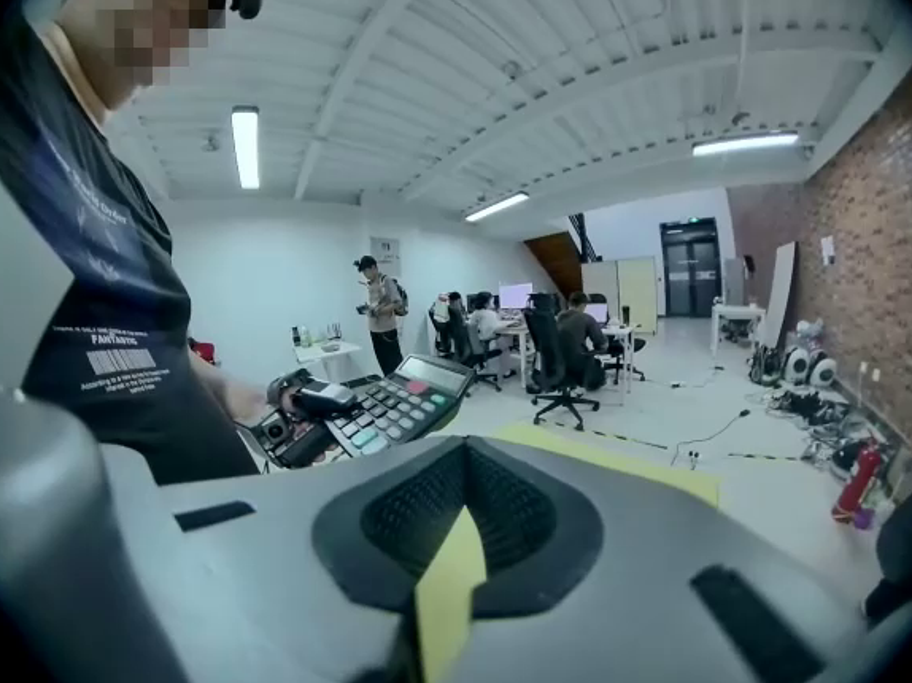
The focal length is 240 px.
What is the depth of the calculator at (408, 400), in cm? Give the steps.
True size ~ 15.3 cm
Edges: (339, 443), (465, 367)
Size in pixels = sqrt((465 - 339)**2 + (443 - 367)**2) = 147 px
Depth = focal length * true size / size in pixels = 240 * 15.3 / 147 = 25.0 cm
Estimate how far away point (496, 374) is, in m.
3.222
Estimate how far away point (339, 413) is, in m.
0.243
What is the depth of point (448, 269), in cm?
434.4
